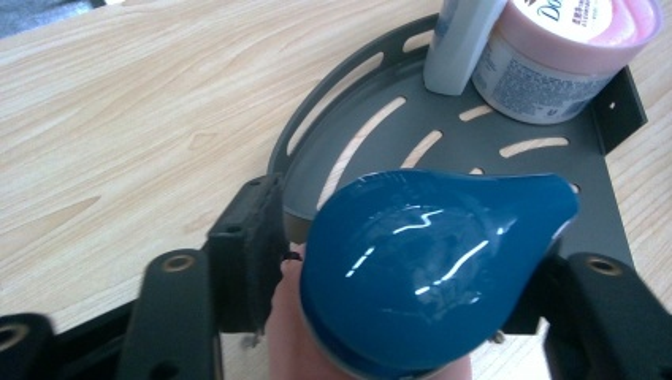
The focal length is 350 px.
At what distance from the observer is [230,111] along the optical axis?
0.256 metres

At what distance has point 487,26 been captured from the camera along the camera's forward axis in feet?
0.684

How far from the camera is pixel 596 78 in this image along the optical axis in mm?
217

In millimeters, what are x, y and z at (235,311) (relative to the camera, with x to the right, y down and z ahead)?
(-23, 27, 77)

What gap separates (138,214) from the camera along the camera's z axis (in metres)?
0.214

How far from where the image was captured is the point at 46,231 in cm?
20.7

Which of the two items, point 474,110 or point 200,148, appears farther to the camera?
point 474,110

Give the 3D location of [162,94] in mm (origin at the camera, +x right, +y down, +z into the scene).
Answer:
(-134, -74, 263)

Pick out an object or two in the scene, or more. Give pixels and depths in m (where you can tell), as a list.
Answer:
- pink jar [565, 56]: 0.205 m
- dark corner tray [317, 149]: 0.238 m
- blue cap [428, 262]

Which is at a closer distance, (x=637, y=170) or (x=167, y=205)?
(x=167, y=205)

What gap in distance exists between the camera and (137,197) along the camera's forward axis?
0.721 ft

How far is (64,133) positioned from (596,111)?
39.1 centimetres

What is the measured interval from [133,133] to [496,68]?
262mm

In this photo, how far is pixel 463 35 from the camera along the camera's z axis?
0.217m

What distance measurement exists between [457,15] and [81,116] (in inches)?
10.65

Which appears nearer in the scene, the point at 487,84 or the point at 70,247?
the point at 70,247

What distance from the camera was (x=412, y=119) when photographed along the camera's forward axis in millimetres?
256

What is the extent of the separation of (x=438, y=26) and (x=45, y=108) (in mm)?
293
